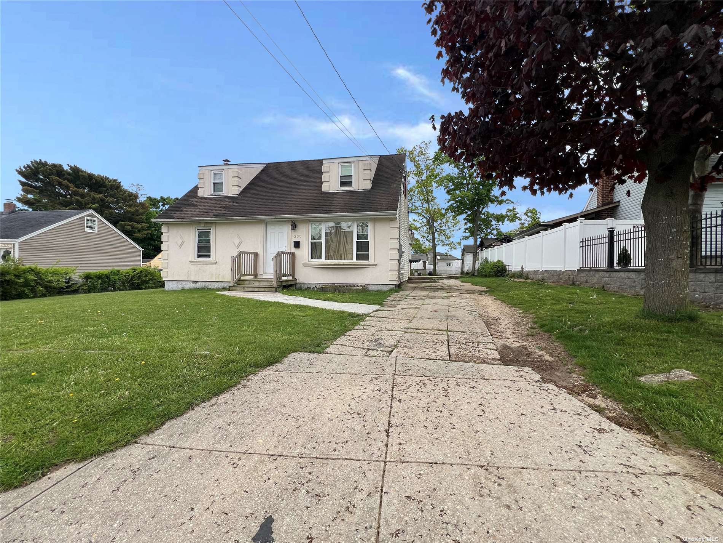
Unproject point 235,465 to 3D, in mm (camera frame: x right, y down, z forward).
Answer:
(-750, 1157, 1878)

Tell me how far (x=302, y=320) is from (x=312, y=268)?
660 centimetres

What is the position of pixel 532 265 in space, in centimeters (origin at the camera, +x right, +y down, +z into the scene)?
(848, -30, 1558)

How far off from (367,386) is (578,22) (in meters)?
4.19

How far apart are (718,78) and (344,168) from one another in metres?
11.5

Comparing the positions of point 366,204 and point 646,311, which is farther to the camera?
point 366,204

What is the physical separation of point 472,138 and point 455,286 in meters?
11.0

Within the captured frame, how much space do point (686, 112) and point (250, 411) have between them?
4.90 m

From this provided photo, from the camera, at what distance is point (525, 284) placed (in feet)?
44.3

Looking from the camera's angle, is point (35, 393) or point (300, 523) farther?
point (35, 393)

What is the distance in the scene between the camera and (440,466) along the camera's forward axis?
182cm

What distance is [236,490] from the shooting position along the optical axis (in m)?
1.67

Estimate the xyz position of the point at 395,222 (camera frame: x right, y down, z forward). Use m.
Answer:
(1.27, -1.82, 11.74)

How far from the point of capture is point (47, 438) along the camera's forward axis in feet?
6.98

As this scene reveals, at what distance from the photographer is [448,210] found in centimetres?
2952

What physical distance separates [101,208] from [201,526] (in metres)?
47.2

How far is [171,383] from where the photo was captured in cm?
300

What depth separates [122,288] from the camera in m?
18.1

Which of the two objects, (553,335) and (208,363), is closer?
(208,363)

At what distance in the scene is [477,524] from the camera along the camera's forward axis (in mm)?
1418

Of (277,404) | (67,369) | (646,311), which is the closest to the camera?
(277,404)

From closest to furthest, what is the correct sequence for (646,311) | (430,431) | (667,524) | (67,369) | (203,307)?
(667,524) → (430,431) → (67,369) → (646,311) → (203,307)

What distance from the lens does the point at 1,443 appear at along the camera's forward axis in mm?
2055
